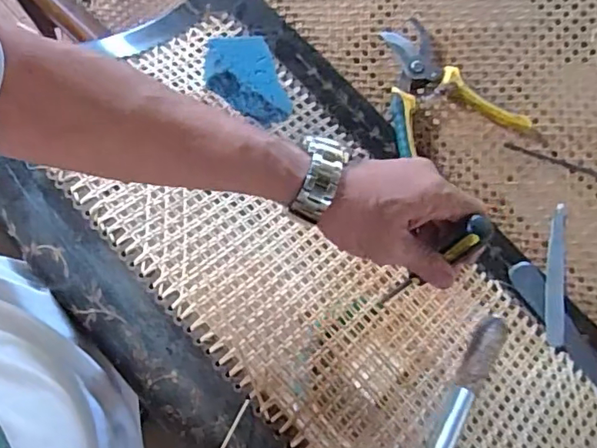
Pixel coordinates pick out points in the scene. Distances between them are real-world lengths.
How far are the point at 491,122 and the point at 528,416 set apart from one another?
0.32m

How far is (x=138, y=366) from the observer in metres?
0.43

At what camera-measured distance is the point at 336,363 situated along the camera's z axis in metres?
0.47

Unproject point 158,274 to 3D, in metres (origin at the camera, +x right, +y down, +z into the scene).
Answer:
(-0.122, 0.044, 0.440)

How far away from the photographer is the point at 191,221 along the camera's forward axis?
48.5cm

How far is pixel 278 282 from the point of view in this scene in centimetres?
48.8

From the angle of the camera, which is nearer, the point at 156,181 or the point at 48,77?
the point at 48,77

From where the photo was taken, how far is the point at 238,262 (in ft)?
1.58

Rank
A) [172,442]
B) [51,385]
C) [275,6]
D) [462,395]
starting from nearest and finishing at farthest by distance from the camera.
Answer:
1. [51,385]
2. [462,395]
3. [275,6]
4. [172,442]

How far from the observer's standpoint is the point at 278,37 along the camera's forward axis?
2.135ft

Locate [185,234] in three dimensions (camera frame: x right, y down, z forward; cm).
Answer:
(-10.6, 1.1, 47.3)

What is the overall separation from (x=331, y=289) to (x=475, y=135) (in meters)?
0.26

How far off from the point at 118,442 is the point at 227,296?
0.555 ft

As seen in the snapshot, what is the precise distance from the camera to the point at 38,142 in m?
0.33

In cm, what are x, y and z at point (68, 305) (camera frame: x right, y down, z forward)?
(-20.7, 7.3, 44.1)

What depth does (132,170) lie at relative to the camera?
14.15 inches

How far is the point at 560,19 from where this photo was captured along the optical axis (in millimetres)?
670

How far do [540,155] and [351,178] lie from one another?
0.34 m

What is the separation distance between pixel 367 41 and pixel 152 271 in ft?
1.23

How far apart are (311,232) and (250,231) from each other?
0.210 feet

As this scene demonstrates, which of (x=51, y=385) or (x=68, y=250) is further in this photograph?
(x=68, y=250)

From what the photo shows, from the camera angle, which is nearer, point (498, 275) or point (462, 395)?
point (462, 395)

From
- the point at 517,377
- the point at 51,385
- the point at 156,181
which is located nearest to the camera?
the point at 51,385
